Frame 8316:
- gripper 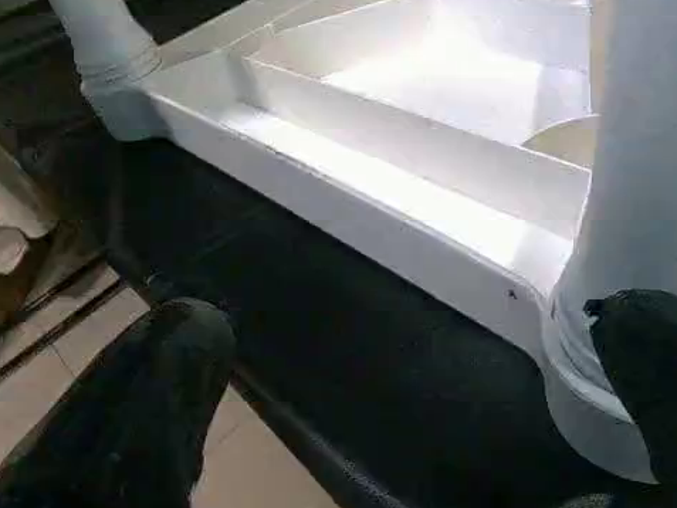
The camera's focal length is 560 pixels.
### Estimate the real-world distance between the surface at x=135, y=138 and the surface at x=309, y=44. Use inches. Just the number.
4.9

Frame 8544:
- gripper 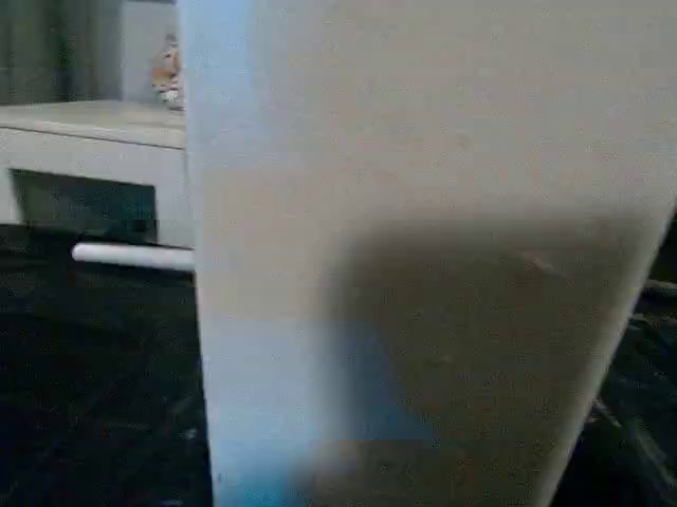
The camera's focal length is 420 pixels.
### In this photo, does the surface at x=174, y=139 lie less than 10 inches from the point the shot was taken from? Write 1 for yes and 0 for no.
0

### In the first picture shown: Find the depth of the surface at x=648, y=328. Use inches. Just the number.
3.0

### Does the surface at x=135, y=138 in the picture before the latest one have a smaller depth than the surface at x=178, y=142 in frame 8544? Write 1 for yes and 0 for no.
1

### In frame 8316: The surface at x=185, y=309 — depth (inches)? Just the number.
3.3

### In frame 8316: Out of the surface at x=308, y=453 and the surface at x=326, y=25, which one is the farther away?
surface at x=326, y=25

